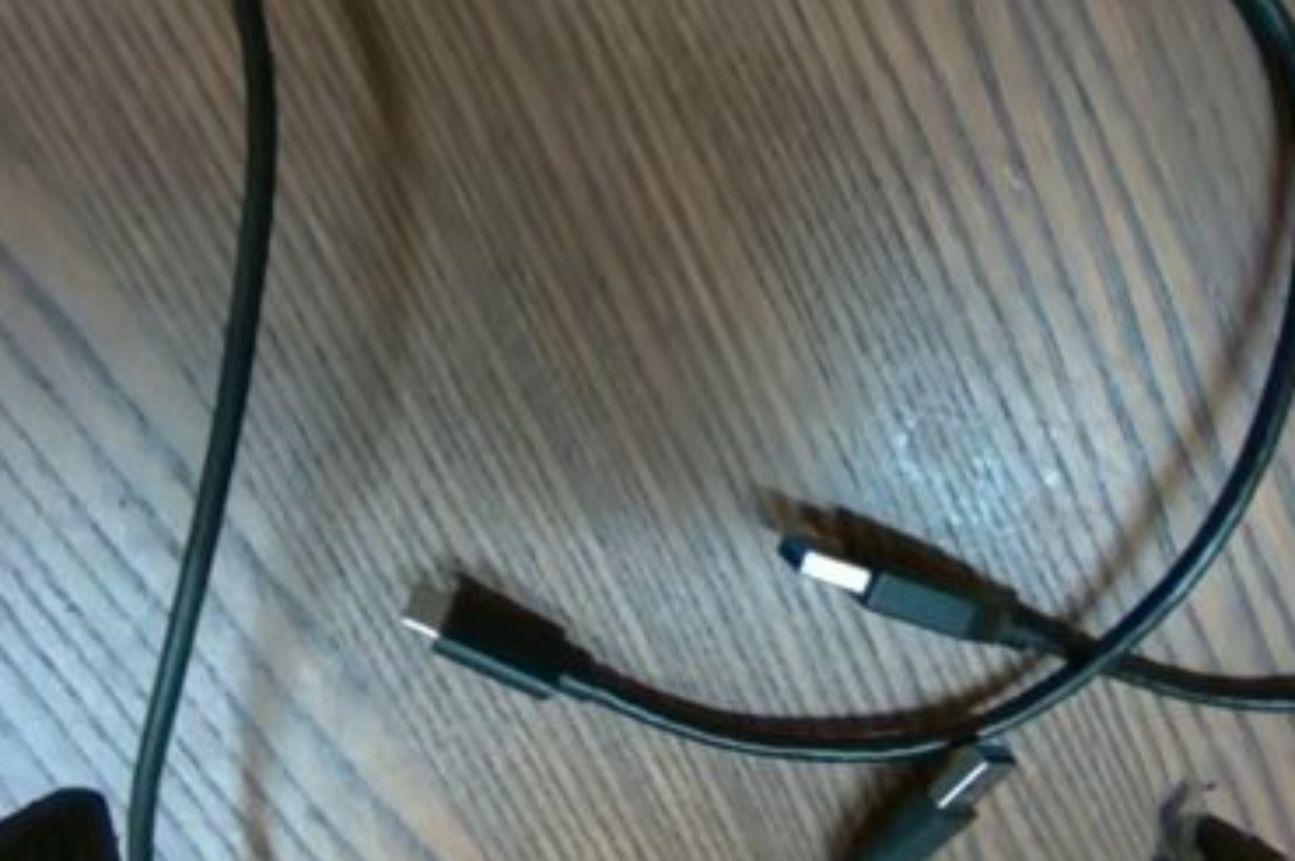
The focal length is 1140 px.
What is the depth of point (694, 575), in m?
0.202
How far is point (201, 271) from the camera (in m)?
0.186
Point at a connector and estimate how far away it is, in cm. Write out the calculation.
Position in the image: (481, 628)
Opposite edges: (411, 596), (580, 680)
Size in the image = sqrt((580 - 411)^2 + (680 - 596)^2) = 189 px
Actual size: about 3.3 cm
Distance from the camera = focal length * actual size / size in the image = 1140 * 3.3 / 189 = 19.9 cm
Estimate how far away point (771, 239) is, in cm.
18.7
